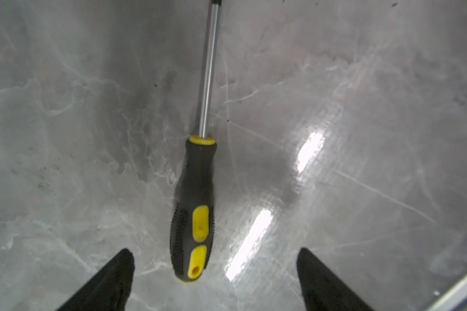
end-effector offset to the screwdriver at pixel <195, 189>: left 0.7cm, up 2.5cm and forward 2.0cm
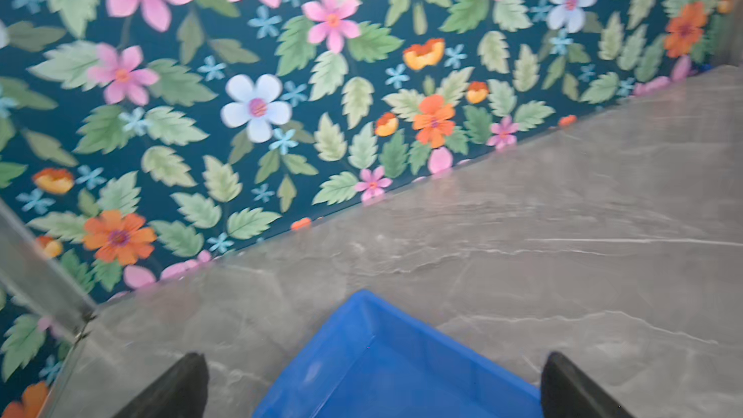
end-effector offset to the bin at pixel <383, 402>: right 1.0cm, down 20.9cm and forward 12.2cm
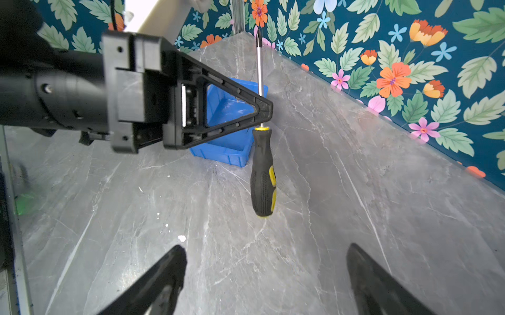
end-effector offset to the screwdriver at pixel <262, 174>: right 0.1cm, up 0.7cm and forward 5.9cm
